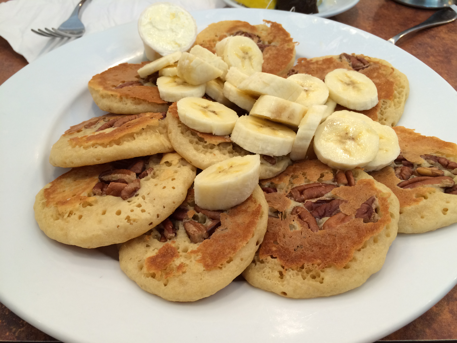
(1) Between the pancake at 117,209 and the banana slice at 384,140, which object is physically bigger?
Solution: the pancake
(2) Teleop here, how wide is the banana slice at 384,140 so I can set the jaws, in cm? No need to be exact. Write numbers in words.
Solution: three centimetres
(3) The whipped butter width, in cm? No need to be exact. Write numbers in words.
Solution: four centimetres
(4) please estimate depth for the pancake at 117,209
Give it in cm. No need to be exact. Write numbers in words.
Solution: twenty-one centimetres
